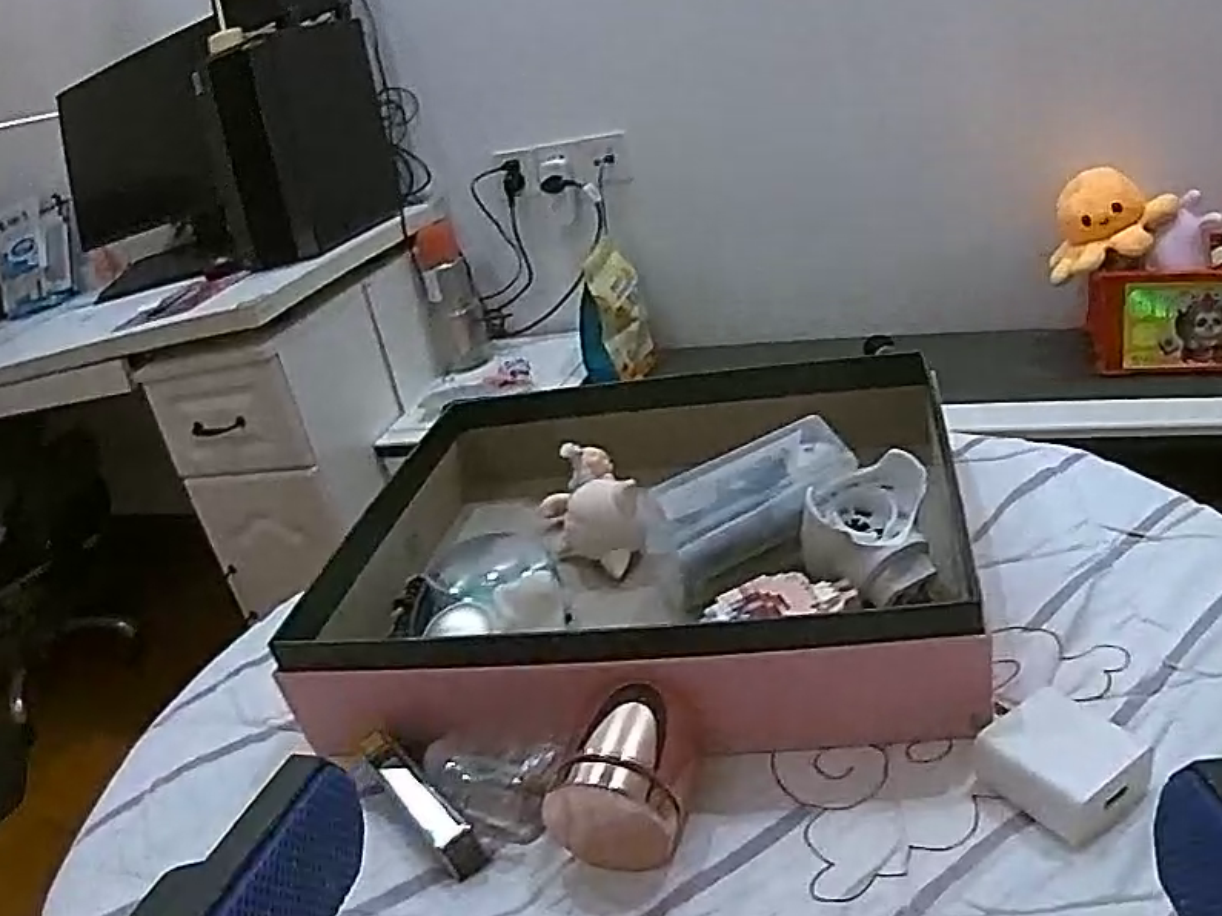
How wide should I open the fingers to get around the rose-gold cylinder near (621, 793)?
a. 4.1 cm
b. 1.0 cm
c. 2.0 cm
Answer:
a. 4.1 cm
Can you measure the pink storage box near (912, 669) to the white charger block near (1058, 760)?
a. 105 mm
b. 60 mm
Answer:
b. 60 mm
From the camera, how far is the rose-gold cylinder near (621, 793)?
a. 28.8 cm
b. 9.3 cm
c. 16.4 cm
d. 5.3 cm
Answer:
a. 28.8 cm
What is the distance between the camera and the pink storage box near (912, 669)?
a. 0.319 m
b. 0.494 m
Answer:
a. 0.319 m
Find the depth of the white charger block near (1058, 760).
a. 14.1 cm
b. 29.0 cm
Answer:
b. 29.0 cm
